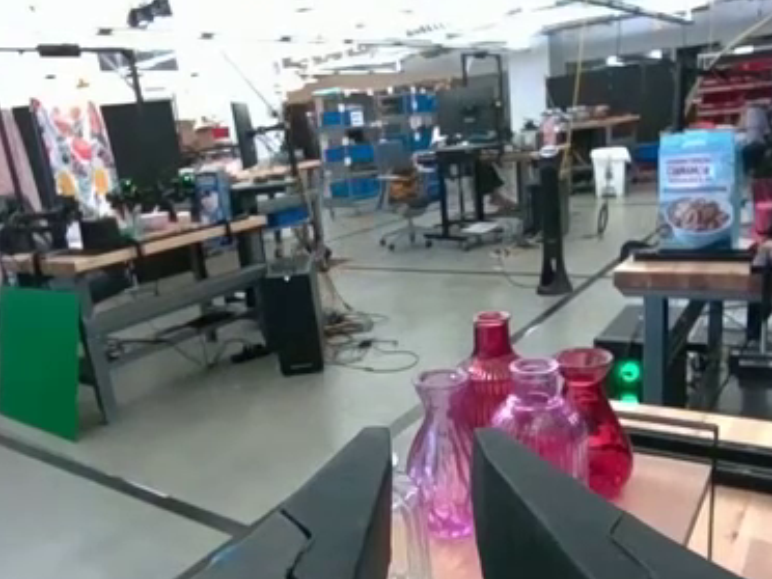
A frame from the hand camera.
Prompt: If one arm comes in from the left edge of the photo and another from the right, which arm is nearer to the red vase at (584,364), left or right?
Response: right

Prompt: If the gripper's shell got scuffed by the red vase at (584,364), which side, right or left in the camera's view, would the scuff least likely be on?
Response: left

